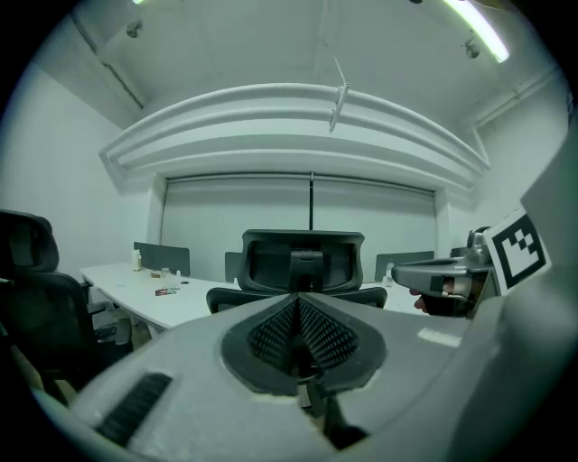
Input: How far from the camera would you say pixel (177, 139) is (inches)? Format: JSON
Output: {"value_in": 37.8}
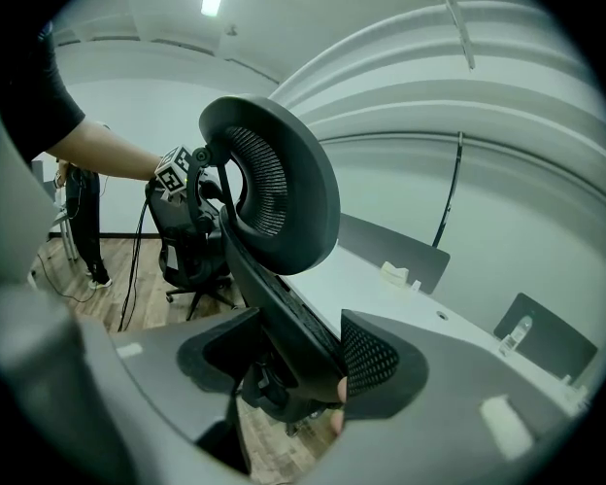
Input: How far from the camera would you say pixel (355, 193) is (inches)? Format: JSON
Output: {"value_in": 49.1}
